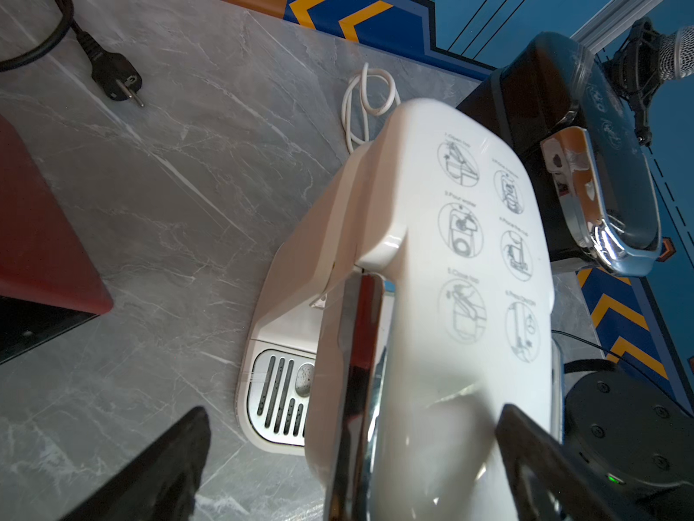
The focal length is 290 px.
### I'd like the distance from the camera to the spot at pixel column 580, row 26. (in millimetres)
567 millimetres.

### I'd like the distance from the camera to the spot at pixel column 272, row 196. (in millimetres)
348 millimetres.

### I'd like the distance from the camera to the spot at pixel column 151, row 336. (in millimetres)
264 millimetres.

### I'd like the distance from the camera to the spot at pixel column 689, row 287. (in millimetres)
490 millimetres.

### I'd like the distance from the camera to the spot at pixel column 591, row 229. (in millimetres)
198 millimetres.

### I'd like the distance from the camera to the spot at pixel column 518, row 47. (in millimetres)
591 millimetres.

